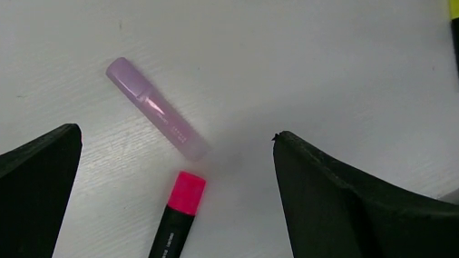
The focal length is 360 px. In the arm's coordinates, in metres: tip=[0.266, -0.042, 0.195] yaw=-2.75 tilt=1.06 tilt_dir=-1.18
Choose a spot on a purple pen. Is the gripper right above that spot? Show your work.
Purple pen: pixel (126, 76)
Spot straight below the gripper: (184, 148)
Error right in the picture ≈ -0.054 m
Error up in the picture ≈ 0.064 m
Picture right, in the arm's axes = (cos(yaw), sin(yaw)) = (cos(-2.75), sin(-2.75)) = (-0.924, -0.382)
Picture up, in the arm's axes = (-sin(yaw), cos(yaw)) = (0.382, -0.924)
Move = error right × picture right + error up × picture up = -0.054 × (-0.924, -0.382) + 0.064 × (0.382, -0.924) = (0.074, -0.039) m
New position = tip + move = (0.266, -0.042) + (0.074, -0.039) = (0.340, -0.081) m
Length of the move = √(0.074² + (-0.039)²) = 0.084 m
Lined up (within 0.02 m)? 0.084 ≥ 0.02, so no
